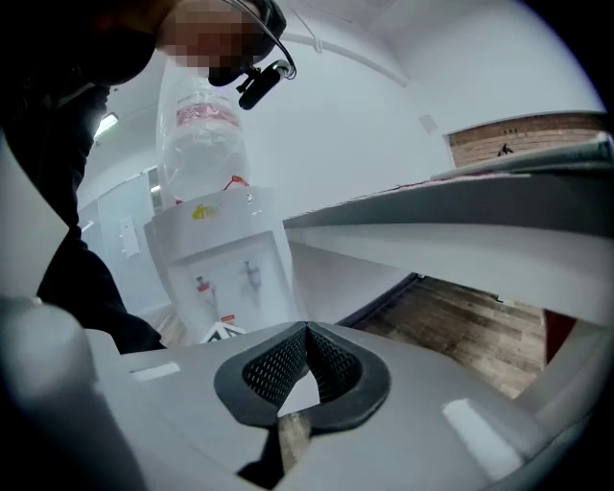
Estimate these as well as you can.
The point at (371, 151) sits 77.0 cm from the camera.
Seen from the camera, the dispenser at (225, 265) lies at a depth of 27.9 cm.
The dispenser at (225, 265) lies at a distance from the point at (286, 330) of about 24.2 cm.
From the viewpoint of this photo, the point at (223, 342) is 7.0 cm away.
